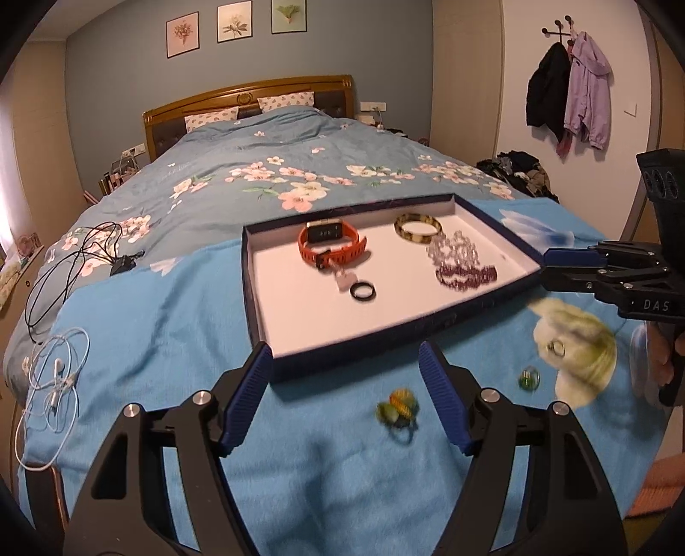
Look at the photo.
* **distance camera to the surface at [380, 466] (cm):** 12.3
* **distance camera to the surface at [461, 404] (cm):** 7.0
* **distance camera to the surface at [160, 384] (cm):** 15.6
